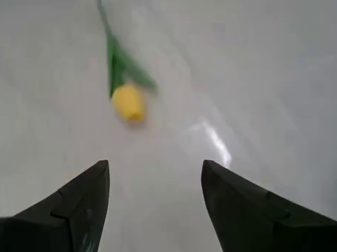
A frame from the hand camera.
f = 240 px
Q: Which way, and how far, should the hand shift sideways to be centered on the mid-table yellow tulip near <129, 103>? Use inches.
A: Left by 0.7 in.
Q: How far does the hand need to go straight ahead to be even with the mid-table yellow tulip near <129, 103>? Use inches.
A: Approximately 6.7 in.
